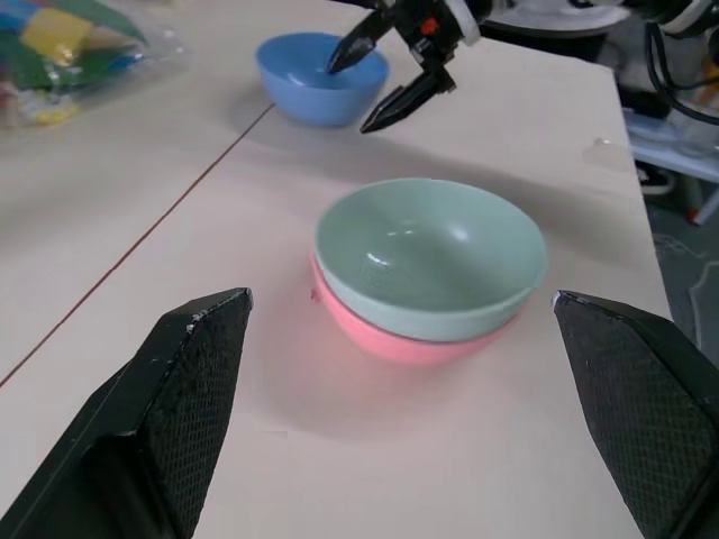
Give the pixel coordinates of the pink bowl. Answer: [388, 336]
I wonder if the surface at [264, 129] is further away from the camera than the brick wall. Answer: not in this picture
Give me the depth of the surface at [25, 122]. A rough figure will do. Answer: 363mm
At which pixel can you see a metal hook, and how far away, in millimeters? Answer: no metal hook in view
